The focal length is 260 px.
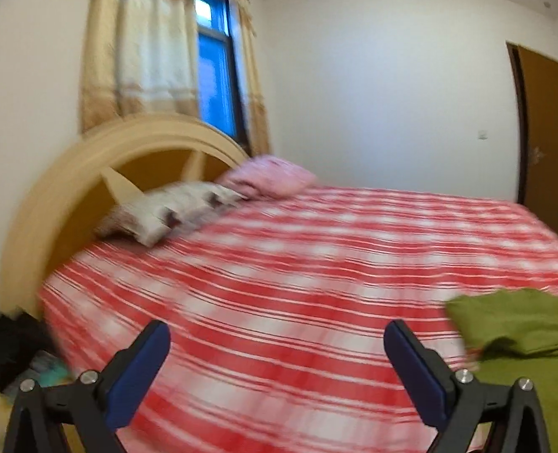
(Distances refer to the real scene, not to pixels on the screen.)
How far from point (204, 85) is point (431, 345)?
203.2cm

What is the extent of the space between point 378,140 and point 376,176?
0.34 m

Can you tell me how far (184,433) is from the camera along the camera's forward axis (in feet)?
0.76

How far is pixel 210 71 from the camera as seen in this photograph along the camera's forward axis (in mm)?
1730

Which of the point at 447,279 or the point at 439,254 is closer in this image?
the point at 447,279

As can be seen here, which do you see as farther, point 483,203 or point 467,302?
point 483,203

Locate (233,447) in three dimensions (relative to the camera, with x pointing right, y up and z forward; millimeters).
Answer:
(-54, -258, 217)

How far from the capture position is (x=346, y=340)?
1.294 ft

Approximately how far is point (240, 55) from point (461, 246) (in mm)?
2009

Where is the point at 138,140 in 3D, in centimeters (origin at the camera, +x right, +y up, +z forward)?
(-68.1, 43.8, 108.5)

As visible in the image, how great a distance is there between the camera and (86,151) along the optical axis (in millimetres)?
848

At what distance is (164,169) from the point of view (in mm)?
1256

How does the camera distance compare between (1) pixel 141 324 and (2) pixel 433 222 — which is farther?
(2) pixel 433 222

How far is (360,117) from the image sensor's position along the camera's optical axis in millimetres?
2147

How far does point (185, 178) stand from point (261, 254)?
0.90m

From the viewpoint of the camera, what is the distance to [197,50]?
1.34m

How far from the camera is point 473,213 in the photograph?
3.198 feet

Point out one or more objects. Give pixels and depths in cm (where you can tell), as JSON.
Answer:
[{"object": "red plaid bed", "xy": [304, 264], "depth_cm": 66.9}, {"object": "curved wooden headboard", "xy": [72, 197], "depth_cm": 81.1}, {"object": "green knit sweater", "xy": [535, 340]}]
